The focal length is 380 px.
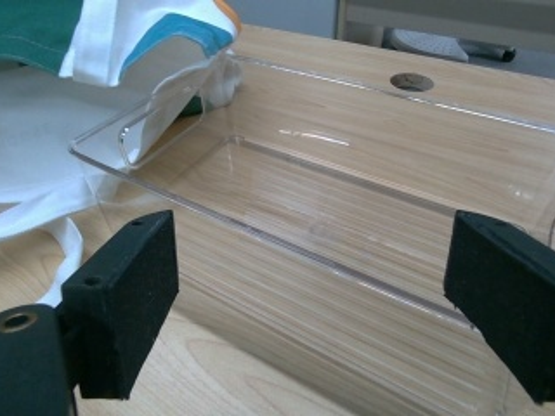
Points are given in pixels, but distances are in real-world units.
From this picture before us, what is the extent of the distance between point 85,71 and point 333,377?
26.9cm

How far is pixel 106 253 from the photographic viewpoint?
0.076 meters

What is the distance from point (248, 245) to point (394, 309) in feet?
0.333

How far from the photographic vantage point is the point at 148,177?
310 millimetres

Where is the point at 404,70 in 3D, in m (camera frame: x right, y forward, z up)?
(0.156, 0.460, 0.169)

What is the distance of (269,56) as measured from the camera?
49.8cm

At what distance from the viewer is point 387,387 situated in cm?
18.8

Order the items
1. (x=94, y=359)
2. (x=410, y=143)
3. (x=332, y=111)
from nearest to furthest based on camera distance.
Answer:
(x=94, y=359) < (x=410, y=143) < (x=332, y=111)

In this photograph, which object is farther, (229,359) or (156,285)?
(229,359)

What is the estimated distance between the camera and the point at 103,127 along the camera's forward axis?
0.753 ft

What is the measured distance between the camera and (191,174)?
1.037 feet

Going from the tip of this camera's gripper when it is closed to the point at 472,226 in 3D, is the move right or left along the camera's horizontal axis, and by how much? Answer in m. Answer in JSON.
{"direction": "right", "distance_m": 0.038}

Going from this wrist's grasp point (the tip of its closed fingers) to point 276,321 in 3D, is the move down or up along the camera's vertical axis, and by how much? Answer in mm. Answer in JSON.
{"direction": "down", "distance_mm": 56}

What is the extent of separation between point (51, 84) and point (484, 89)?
44.2 cm

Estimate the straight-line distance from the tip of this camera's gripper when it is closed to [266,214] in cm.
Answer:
16.9

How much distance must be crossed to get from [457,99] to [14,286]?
431mm

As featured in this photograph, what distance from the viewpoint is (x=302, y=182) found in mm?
306

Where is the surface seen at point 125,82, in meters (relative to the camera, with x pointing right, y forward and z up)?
(-0.127, 0.316, 0.106)

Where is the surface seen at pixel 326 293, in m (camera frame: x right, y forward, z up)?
(0.030, 0.228, -0.052)

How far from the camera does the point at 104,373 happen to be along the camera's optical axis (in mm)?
68

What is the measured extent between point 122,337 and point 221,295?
0.162 metres

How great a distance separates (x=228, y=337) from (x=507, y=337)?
0.157 m

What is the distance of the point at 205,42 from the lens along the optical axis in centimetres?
24.7

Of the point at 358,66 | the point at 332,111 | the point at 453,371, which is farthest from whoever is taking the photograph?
the point at 358,66

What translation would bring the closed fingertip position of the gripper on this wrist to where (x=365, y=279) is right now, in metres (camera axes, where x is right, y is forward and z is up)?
(0.025, 0.032, -0.019)

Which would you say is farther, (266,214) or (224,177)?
(224,177)
